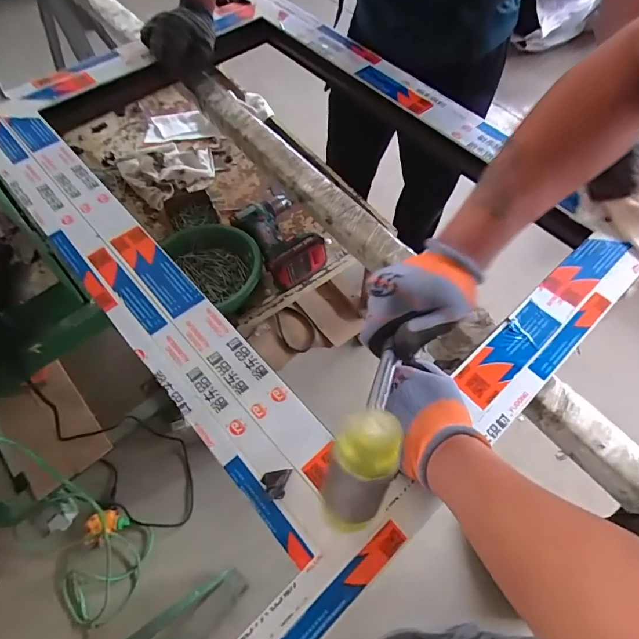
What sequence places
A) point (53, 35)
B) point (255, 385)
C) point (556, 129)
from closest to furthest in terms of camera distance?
point (556, 129), point (255, 385), point (53, 35)

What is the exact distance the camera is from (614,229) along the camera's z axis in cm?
55.8

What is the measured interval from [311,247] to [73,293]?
0.419 meters

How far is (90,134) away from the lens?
110.5cm

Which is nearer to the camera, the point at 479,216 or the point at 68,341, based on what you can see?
the point at 479,216

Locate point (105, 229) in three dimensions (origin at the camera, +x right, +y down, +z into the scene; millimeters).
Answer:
(-283, -119, 535)

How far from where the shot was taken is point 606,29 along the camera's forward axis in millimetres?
597

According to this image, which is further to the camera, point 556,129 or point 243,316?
point 243,316

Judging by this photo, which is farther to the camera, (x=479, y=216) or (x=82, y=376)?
(x=82, y=376)

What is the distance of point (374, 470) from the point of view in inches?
7.49

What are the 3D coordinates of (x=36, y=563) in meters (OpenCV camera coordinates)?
(-0.795, 0.687, 1.126)

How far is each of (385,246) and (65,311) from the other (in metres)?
0.541

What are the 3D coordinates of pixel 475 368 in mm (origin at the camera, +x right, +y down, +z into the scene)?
(174, 55, 439)

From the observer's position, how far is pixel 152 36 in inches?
27.21

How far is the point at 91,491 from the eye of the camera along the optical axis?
1.160 m

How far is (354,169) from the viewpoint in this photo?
4.492 feet

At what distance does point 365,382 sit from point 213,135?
3.239ft

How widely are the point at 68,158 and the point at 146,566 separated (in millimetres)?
1012

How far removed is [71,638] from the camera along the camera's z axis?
1.041 metres

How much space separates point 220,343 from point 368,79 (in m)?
0.555

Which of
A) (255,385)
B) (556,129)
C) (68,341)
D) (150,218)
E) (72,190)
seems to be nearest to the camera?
(556,129)

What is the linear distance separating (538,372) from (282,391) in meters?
0.287

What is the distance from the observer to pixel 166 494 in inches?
49.58
